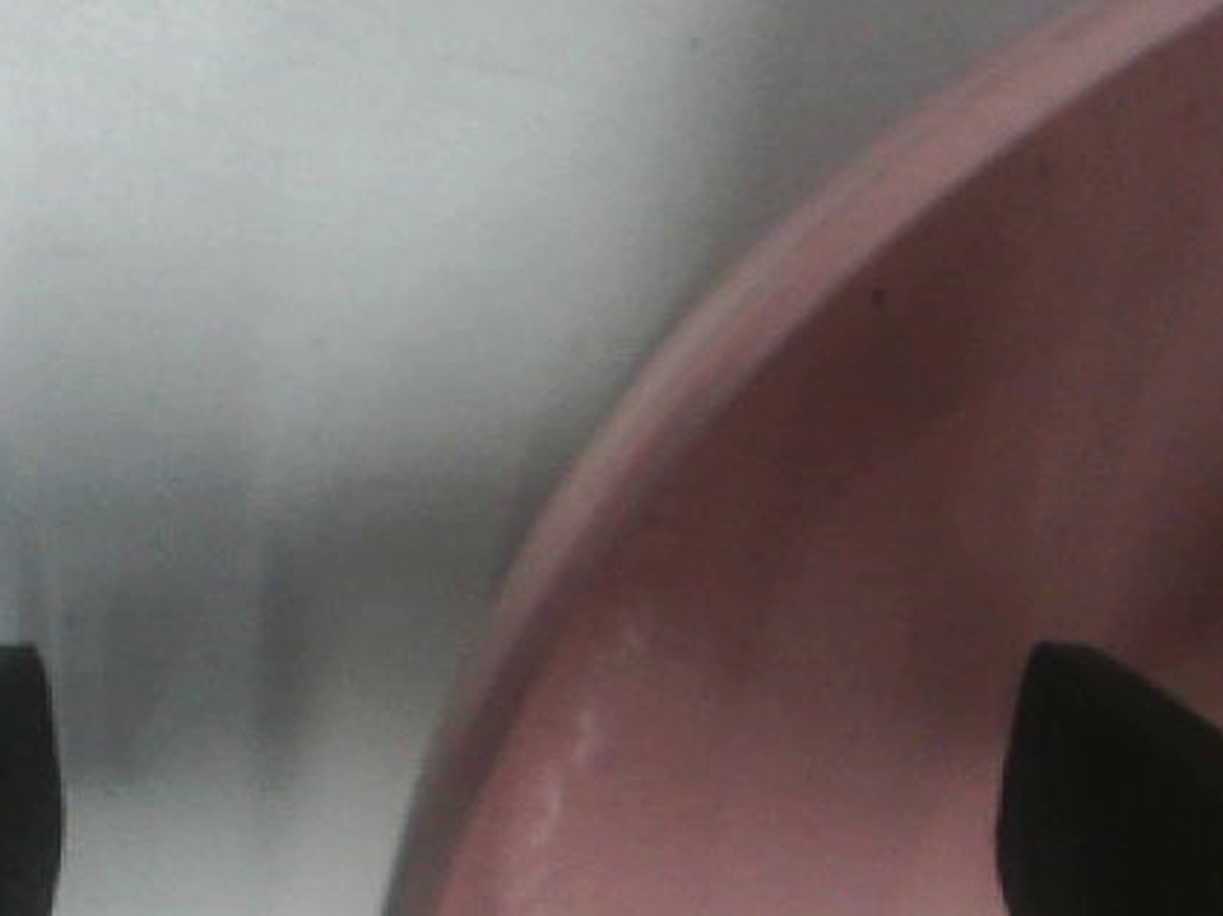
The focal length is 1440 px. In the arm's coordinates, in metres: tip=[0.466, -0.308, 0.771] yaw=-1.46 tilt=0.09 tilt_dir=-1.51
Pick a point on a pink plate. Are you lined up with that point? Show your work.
Pink plate: at (815, 697)
Going straight down, the gripper lands at: (522, 725)
Error right in the image ≈ 0.025 m
Error up in the image ≈ 0.001 m
Image right, in the arm's axes = (cos(yaw), sin(yaw)) = (cos(-1.46), sin(-1.46)) = (0.111, -0.994)
Image up, in the arm's axes = (-sin(yaw), cos(yaw)) = (0.994, 0.111)
Move = error right × image right + error up × image up = 0.025 × (0.111, -0.994) + 0.001 × (0.994, 0.111) = (0.004, -0.025) m
Goal = tip + move = (0.466, -0.308) + (0.004, -0.025) = (0.470, -0.333) m
Distance to move = √(0.004² + (-0.025)²) = 0.025 m
Lined up (within 0.02 m)? 0.025 ≥ 0.02, so no
